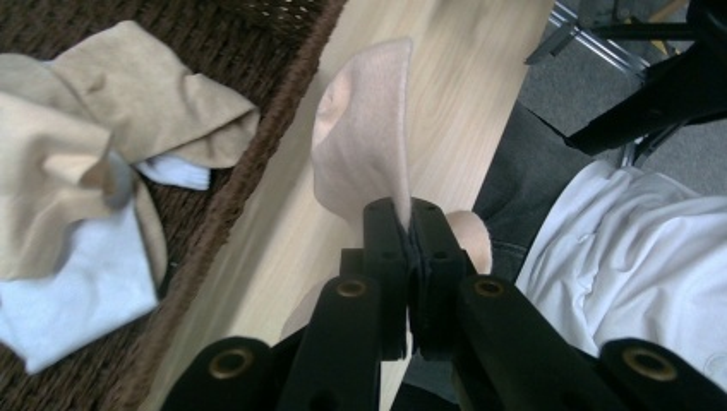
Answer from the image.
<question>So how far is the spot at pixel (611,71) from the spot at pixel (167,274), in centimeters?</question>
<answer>140.4 centimeters</answer>
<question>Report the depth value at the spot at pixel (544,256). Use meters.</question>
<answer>0.395 meters</answer>
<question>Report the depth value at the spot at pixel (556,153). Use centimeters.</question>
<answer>43.3 centimeters</answer>
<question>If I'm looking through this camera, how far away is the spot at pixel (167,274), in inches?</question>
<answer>9.9 inches</answer>
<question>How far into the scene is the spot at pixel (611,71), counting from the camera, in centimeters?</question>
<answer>118.7 centimeters</answer>
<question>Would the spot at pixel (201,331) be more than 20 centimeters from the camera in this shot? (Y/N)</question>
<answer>Y</answer>
